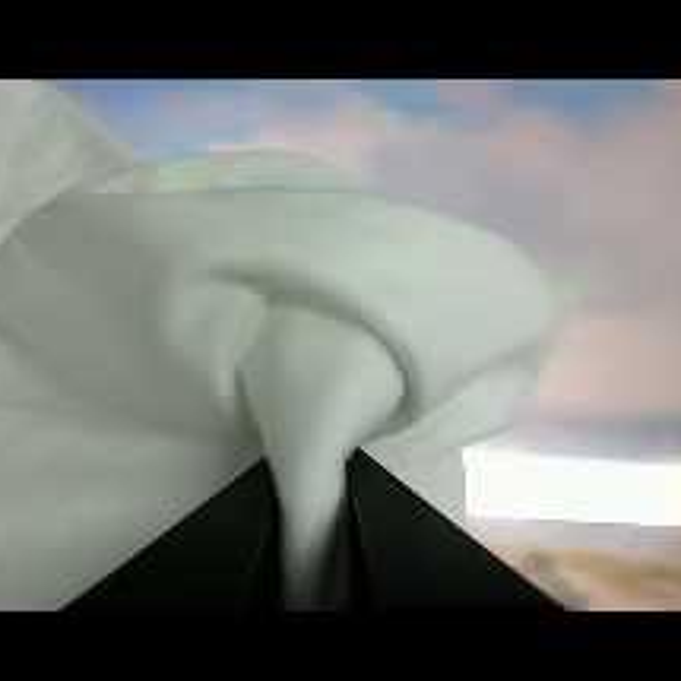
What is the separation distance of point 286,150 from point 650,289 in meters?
0.20

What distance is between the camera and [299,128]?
394mm

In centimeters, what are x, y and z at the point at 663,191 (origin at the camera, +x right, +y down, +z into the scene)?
(16.9, -7.8, 40.7)

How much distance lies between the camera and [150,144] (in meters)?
0.37

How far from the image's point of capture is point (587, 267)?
0.39 metres

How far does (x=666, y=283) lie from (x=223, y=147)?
234mm

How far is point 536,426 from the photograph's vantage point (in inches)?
14.13

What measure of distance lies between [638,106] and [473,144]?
3.85 inches

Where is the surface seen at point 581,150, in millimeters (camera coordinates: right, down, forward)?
(127, -101, 409)

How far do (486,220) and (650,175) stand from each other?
95mm

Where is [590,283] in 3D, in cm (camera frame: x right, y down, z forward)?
(12.5, -2.8, 38.6)

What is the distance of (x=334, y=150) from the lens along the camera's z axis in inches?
15.39

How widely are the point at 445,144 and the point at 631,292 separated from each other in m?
0.12

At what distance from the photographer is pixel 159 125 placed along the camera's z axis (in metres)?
0.38

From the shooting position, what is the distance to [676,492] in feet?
1.18

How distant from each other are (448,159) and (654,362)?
0.474 feet

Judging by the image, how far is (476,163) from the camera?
400 mm

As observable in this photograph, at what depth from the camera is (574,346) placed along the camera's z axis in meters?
0.38
